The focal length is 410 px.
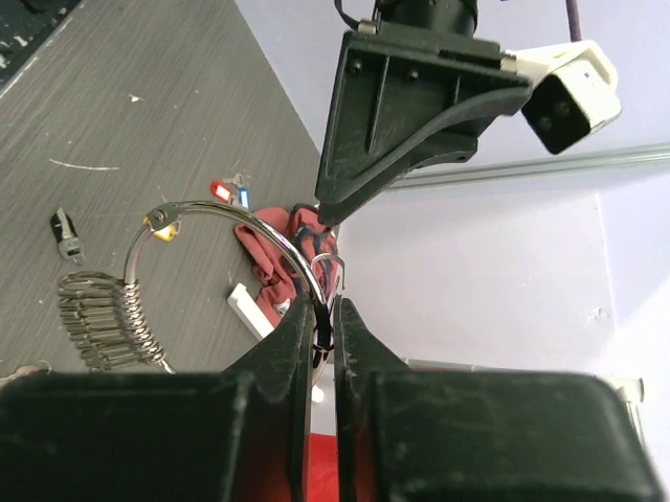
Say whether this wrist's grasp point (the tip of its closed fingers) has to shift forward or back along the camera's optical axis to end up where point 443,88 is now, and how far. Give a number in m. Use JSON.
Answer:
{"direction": "forward", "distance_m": 0.066}

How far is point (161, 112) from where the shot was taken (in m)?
0.55

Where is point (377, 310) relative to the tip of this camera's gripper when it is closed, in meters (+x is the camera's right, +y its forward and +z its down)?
(0.112, 0.793, 0.107)

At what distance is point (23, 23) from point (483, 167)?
0.91 meters

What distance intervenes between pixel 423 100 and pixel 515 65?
54 mm

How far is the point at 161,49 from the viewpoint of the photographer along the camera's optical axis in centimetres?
55.5

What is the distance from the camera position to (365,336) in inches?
4.01

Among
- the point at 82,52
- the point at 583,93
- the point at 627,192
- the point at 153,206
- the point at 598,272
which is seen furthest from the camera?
the point at 627,192

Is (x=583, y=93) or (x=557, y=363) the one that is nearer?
(x=583, y=93)

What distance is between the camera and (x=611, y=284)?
782mm

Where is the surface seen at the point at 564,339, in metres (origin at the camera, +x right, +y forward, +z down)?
(0.441, 0.763, 0.157)

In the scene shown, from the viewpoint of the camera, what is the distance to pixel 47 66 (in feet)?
1.37

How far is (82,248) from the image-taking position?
17.34 inches

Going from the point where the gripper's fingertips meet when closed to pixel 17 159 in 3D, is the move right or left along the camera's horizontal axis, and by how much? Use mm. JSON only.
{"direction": "left", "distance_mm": 295}

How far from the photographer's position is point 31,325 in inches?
15.47

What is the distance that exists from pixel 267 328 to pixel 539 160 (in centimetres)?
73.2

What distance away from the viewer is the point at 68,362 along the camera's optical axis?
42.3cm

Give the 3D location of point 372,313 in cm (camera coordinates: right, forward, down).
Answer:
(9.8, 94.5, 13.2)

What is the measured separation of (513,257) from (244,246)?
575mm

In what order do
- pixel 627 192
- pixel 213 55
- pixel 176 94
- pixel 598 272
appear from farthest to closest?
1. pixel 627 192
2. pixel 598 272
3. pixel 213 55
4. pixel 176 94

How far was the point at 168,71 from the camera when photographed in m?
0.56

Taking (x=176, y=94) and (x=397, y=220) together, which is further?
(x=397, y=220)

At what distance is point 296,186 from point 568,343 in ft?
2.01

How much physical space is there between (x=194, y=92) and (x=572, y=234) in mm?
784

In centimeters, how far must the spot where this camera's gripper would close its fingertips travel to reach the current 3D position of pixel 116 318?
8.0

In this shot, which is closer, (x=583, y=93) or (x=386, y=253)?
(x=583, y=93)

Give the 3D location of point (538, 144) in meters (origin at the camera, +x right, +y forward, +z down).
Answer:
(0.471, 0.917, -0.249)
